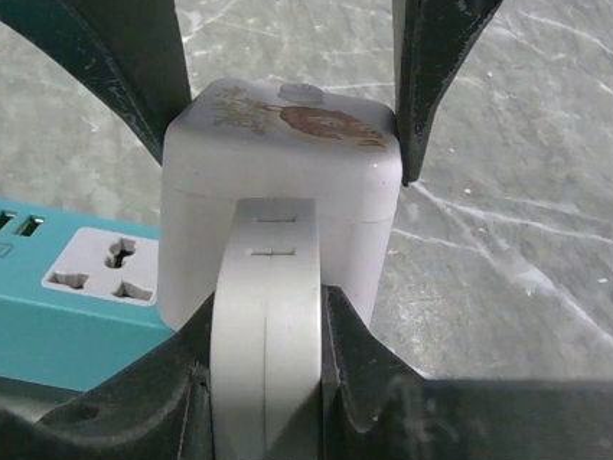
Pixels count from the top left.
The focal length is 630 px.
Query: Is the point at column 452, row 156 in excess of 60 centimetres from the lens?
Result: no
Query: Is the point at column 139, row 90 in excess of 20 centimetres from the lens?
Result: no
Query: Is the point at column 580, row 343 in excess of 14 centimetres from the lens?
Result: yes
